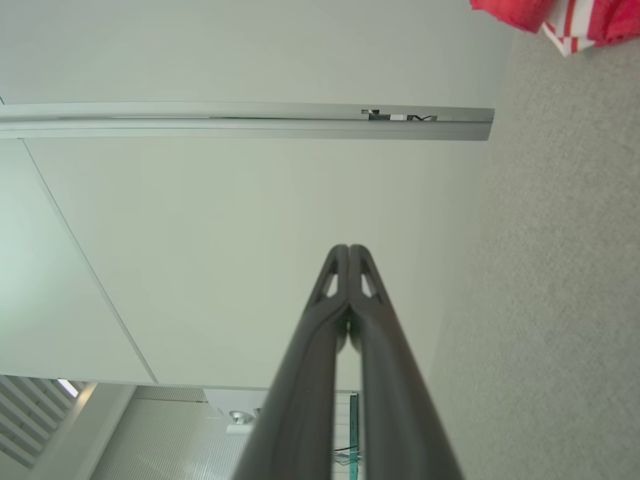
Looking at this photo, what's the depth of the spot at <329, 177>? A rough figure will do.

75 centimeters.

Say which is more distant from the camera: the point at <568, 20> or the spot at <515, 245>.

The spot at <515, 245>.

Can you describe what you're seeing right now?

My closed grey gripper points into a scene turned on its side, with a speckled grey surface on the right, pale wall panels on the left and some red and white cloth in the top right corner.

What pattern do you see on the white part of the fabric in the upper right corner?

Red stripes

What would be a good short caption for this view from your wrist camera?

Closed gripper beside a grey surface and pale panels

Using depth, how far is the point at <568, 20> from the spot at <515, 245>? A rough figure will do.

17 centimeters.

